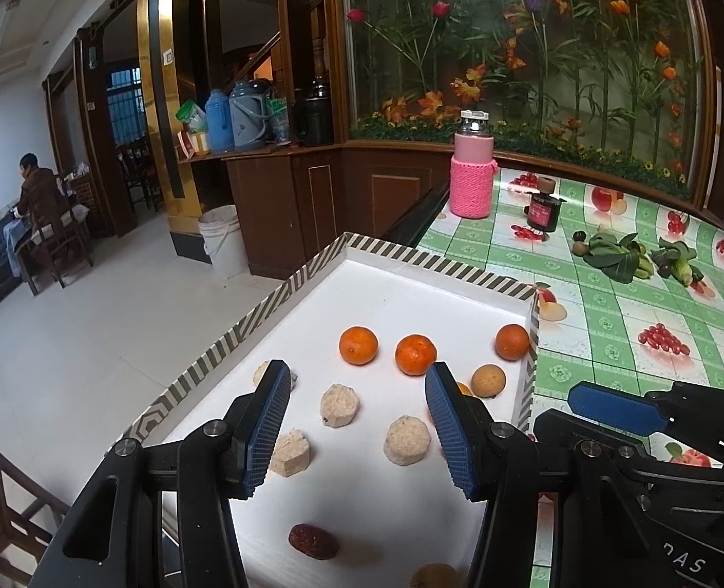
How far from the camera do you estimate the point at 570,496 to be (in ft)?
0.181

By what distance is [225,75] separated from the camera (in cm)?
160.4

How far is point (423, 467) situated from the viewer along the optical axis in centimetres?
18.5

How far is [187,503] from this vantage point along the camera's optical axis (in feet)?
0.160

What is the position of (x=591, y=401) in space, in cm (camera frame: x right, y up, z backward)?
(11.8, -5.5, -12.4)

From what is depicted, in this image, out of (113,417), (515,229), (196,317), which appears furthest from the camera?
(196,317)

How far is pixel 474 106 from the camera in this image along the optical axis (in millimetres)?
1128

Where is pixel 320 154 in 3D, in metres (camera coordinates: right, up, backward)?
(-0.191, 0.653, -1.369)

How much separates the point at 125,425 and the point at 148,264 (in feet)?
5.026

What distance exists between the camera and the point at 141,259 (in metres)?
2.168

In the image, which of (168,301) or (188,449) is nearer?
(188,449)

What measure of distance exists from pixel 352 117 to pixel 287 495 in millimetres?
1519

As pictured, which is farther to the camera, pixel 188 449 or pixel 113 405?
pixel 113 405

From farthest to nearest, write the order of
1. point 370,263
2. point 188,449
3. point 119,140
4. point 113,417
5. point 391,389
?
point 119,140, point 113,417, point 370,263, point 391,389, point 188,449

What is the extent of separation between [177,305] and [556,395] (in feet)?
6.166

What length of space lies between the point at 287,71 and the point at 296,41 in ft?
0.581

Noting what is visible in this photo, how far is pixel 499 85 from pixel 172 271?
7.392 feet

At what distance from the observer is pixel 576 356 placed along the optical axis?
0.259 m

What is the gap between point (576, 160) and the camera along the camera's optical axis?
1.050 metres

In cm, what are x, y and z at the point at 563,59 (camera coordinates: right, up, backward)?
(85.2, 98.2, -84.5)

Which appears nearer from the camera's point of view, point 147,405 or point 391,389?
point 391,389

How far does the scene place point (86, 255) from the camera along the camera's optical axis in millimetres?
2169

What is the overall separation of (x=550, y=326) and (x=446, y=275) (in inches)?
5.07
